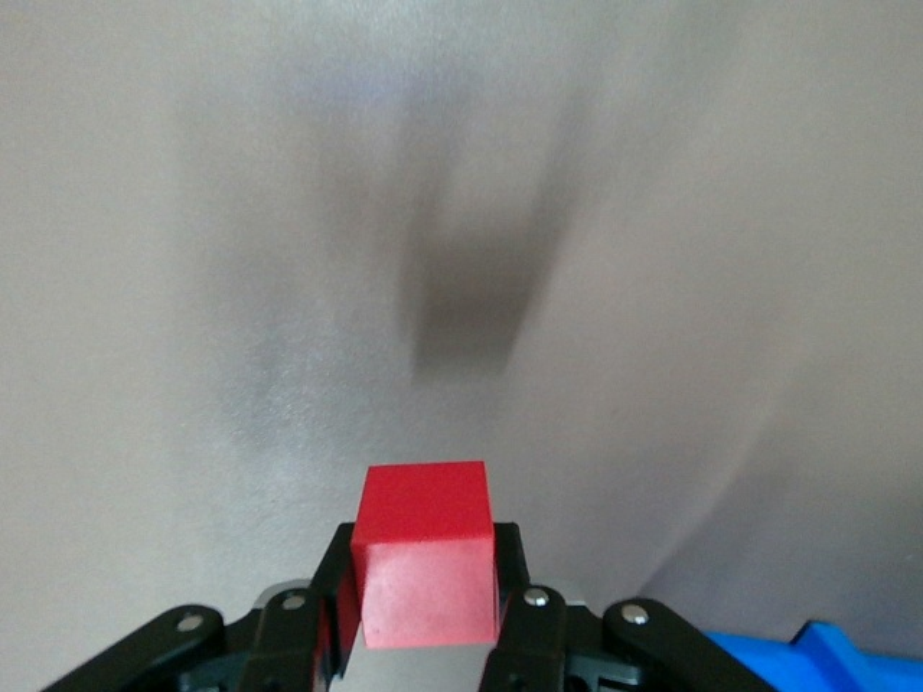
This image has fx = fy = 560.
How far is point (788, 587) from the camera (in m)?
0.29
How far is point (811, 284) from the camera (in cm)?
21.9
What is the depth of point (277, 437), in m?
0.22
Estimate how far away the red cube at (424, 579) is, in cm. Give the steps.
Actual size ≈ 4.7 cm
Opposite edges: (419, 465), (428, 645)
Size in pixels = √((428 − 419)² + (645 − 465)²) = 180 px
Depth = focal length × actual size ÷ size in pixels = 560 × 4.7 ÷ 180 = 14.6 cm
